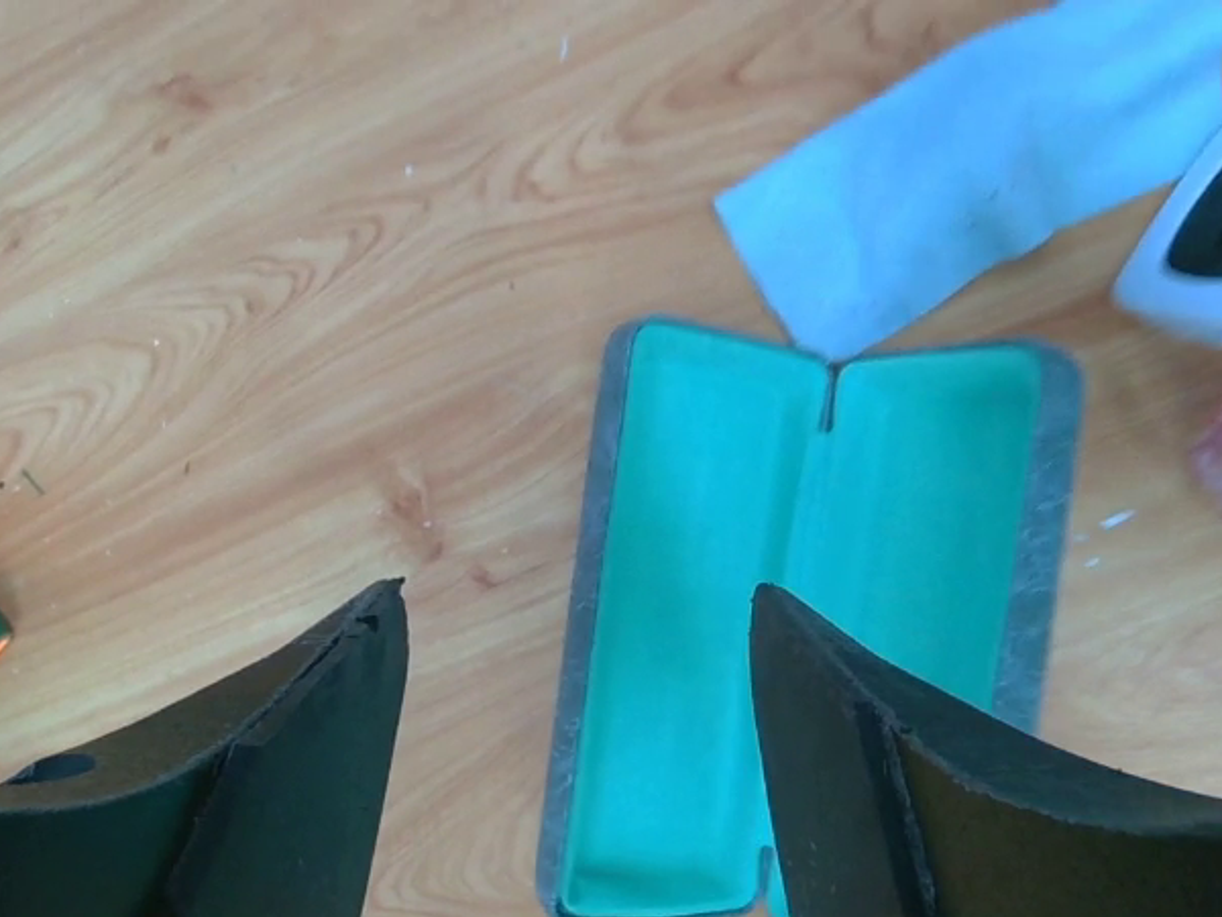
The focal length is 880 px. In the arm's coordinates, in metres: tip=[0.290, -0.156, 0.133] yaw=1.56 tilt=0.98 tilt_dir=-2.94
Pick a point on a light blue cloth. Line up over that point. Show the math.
Light blue cloth: pixel (1062, 113)
Spot straight below the gripper: (666, 583)
Offset right in the picture ≈ 0.101 m
Offset up in the picture ≈ 0.127 m
Picture right, in the arm's axes = (cos(yaw), sin(yaw)) = (cos(1.56), sin(1.56)) = (0.011, 1.000)
Picture up, in the arm's axes = (-sin(yaw), cos(yaw)) = (-1.000, 0.011)
Move = offset right · picture right + offset up · picture up = 0.101 · (0.011, 1.000) + 0.127 · (-1.000, 0.011) = (-0.126, 0.102) m
Goal = tip + move = (0.290, -0.156) + (-0.126, 0.102) = (0.164, -0.054) m
Distance to move = √((-0.126)² + 0.102²) = 0.162 m
Already lined up (within 0.02 m)? 0.162 ≥ 0.02, so no
